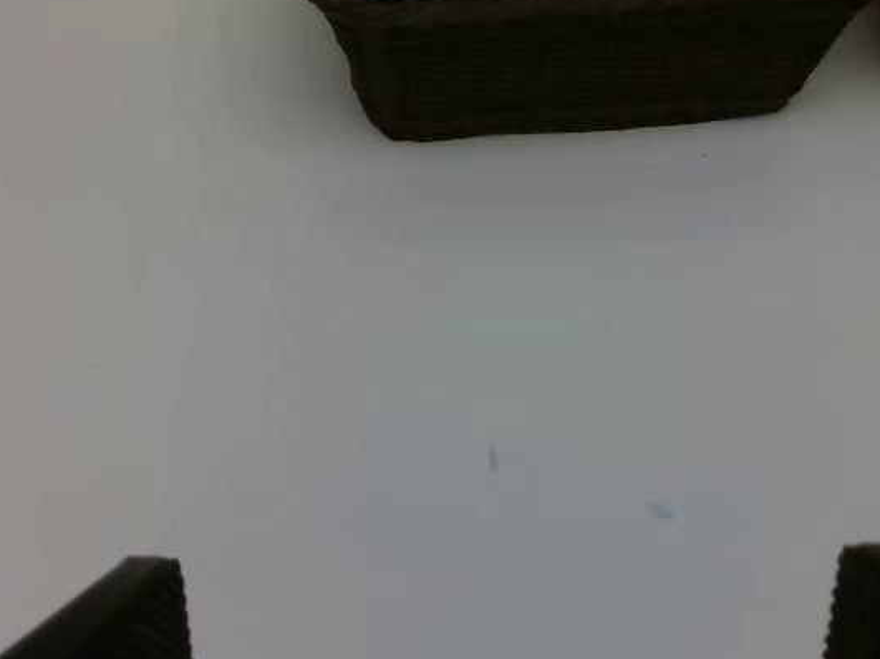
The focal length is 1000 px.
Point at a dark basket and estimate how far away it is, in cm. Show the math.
Position in the image: (587, 50)
Endpoints: (335, 38), (836, 38)
Size in pixels = 836 − 335 = 501 px
True size ≈ 24.8 cm
Distance from the camera = focal length × true size / size in pixels = 1000 × 24.8 / 501 = 49.5 cm
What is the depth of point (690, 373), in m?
0.455
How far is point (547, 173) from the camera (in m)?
0.527
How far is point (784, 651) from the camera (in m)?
0.381
